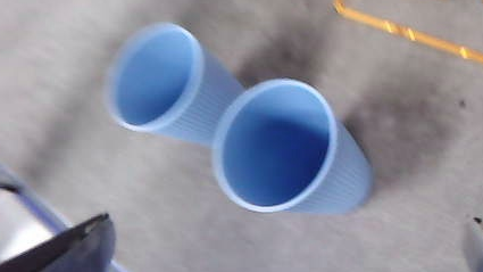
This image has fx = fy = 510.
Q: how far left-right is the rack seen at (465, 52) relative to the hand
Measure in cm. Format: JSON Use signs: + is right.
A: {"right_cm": 12.4}
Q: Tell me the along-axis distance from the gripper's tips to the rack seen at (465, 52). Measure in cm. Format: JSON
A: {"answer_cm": 26.1}
